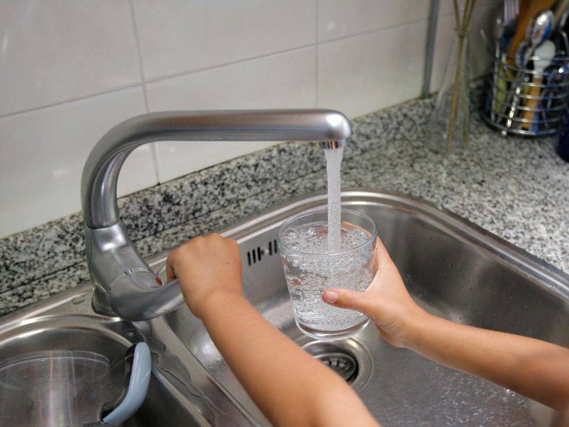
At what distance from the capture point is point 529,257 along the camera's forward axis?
800 mm

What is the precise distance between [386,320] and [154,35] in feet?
1.63

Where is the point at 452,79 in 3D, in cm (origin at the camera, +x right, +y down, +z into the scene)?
(32, -26, 107)

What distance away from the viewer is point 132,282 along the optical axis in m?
0.66

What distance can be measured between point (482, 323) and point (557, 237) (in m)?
0.17

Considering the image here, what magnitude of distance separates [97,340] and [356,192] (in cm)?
49

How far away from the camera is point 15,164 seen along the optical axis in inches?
29.2

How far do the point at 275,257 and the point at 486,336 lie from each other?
38cm

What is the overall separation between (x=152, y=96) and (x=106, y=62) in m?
0.08

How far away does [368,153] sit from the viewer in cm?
113

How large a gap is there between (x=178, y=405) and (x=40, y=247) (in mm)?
324

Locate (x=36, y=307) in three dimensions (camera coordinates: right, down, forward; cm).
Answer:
(-33, 12, 74)

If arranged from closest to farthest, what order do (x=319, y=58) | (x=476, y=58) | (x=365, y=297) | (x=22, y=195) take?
1. (x=365, y=297)
2. (x=22, y=195)
3. (x=319, y=58)
4. (x=476, y=58)

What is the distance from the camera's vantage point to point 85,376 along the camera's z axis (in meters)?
0.67

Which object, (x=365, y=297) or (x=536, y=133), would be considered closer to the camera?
(x=365, y=297)

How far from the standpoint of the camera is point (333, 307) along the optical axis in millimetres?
654

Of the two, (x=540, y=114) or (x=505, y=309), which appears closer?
(x=505, y=309)

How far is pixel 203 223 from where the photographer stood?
0.92 metres

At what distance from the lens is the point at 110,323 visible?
72cm

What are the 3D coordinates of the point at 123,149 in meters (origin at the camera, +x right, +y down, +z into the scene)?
(-0.17, -0.07, 0.60)

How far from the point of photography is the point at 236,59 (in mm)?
877

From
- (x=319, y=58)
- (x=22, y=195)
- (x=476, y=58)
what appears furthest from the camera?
(x=476, y=58)
